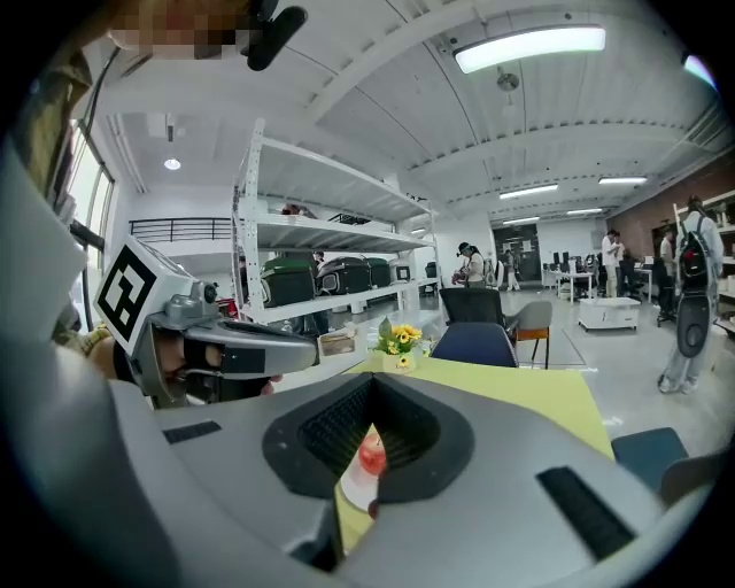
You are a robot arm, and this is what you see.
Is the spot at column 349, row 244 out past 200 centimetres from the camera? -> no
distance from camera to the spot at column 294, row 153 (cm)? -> 76.7 centimetres
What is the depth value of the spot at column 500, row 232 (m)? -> 4.934 metres
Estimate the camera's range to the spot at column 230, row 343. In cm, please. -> 9.8 centimetres
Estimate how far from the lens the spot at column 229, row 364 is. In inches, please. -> 3.8 inches
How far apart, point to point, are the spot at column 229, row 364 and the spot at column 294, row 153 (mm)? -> 1100 millimetres
